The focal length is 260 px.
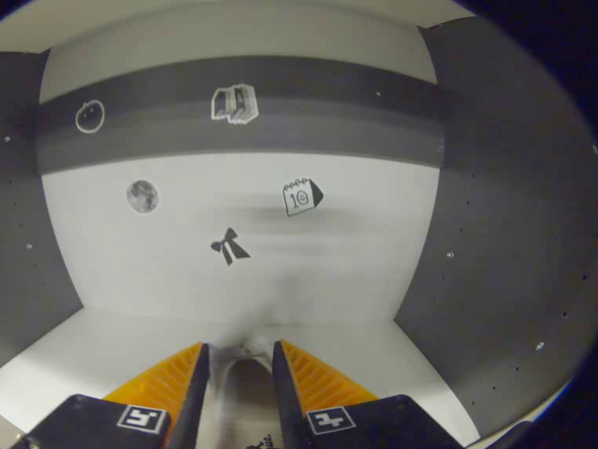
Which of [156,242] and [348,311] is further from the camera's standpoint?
[348,311]

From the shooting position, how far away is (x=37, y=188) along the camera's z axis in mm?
181

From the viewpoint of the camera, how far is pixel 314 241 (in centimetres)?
27.2

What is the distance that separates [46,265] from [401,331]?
500 millimetres

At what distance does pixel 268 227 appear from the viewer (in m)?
0.259

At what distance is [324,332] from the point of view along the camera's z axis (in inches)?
12.10

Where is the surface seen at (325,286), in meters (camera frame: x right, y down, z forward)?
(0.034, 0.084, 0.297)

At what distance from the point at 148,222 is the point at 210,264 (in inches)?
3.53

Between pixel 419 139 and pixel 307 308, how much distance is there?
266 millimetres

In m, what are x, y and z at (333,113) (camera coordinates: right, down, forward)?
(0.039, -0.123, 0.223)

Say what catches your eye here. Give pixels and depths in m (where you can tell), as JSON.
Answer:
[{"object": "pale slipper-like shoe", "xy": [246, 431]}, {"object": "white cabinet shelf", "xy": [82, 353], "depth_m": 0.171}]

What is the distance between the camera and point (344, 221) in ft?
0.876

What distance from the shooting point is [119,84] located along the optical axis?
17.4cm

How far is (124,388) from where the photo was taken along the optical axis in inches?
2.62

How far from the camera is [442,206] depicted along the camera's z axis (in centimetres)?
25.7

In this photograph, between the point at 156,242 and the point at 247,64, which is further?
the point at 156,242

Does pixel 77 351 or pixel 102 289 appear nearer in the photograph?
pixel 77 351

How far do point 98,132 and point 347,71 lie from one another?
0.271m
